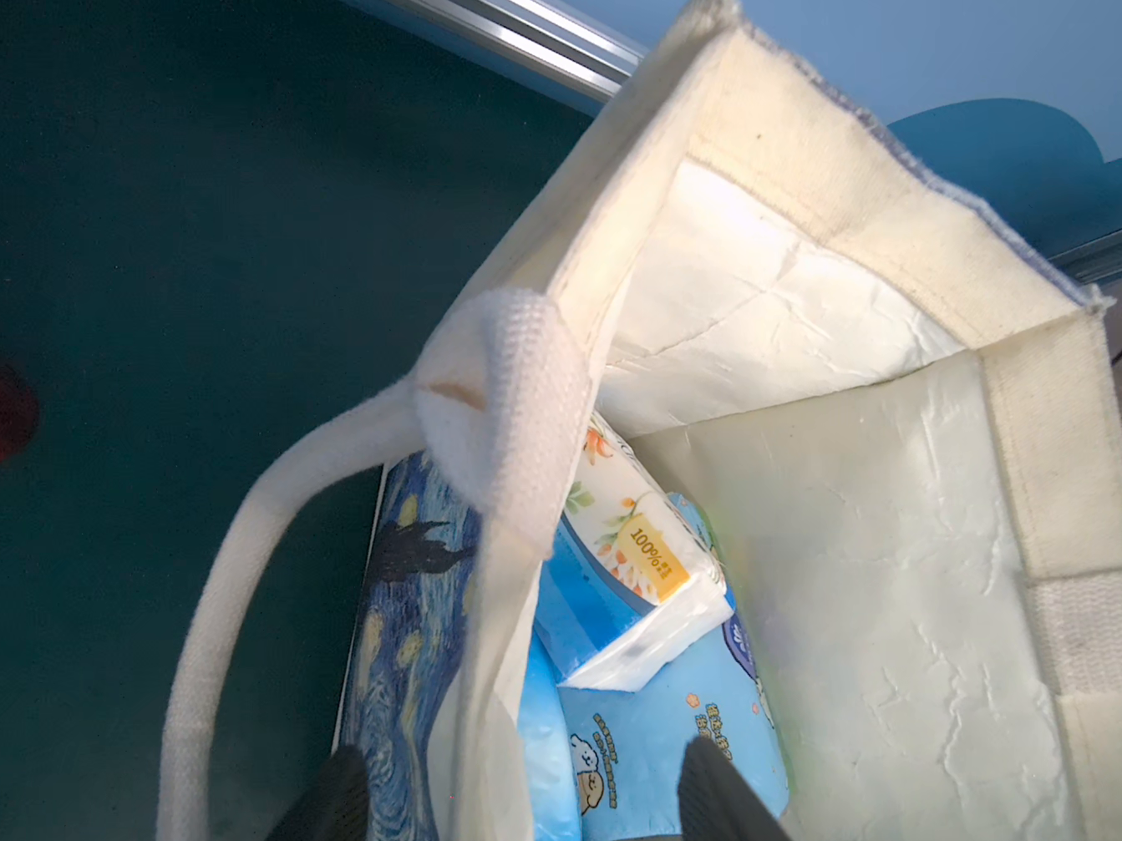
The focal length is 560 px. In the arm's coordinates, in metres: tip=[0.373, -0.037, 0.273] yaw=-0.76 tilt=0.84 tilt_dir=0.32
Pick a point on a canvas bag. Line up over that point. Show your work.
Canvas bag: at (837, 356)
Spot straight below the gripper: (316, 629)
Gap right in the picture ≈ 0.145 m
Gap up in the picture ≈ 0.100 m
Picture right, in the arm's axes = (cos(yaw), sin(yaw)) = (cos(-0.76), sin(-0.76)) = (0.725, -0.689)
Picture up, in the arm's axes = (-sin(yaw), cos(yaw)) = (0.689, 0.725)
Move = gap right × picture right + gap up × picture up = 0.145 × (0.725, -0.689) + 0.100 × (0.689, 0.725) = (0.174, -0.027) m
Target = tip + move = (0.373, -0.037) + (0.174, -0.027) = (0.547, -0.064) m
Distance to move = √(0.174² + (-0.027)²) = 0.176 m
Already lined up (within 0.02 m)? 0.176 ≥ 0.02, so no
